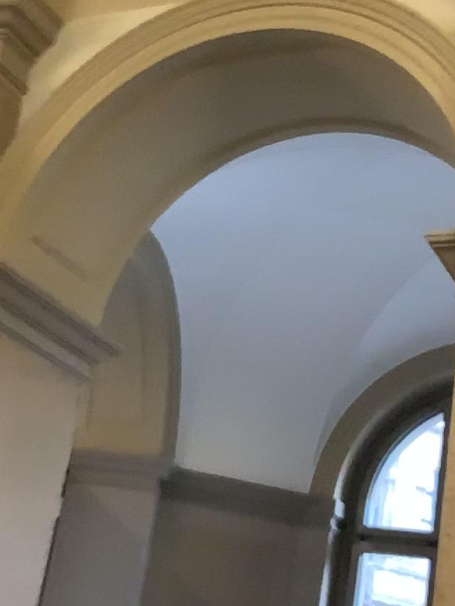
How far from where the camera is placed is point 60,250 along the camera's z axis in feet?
14.8

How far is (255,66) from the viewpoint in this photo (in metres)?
4.26

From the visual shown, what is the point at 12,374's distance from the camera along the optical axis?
4.34m

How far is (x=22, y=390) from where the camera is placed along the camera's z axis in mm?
4388

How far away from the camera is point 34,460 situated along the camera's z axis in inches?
174

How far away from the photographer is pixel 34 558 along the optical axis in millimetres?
4411

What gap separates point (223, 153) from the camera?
4.67 m
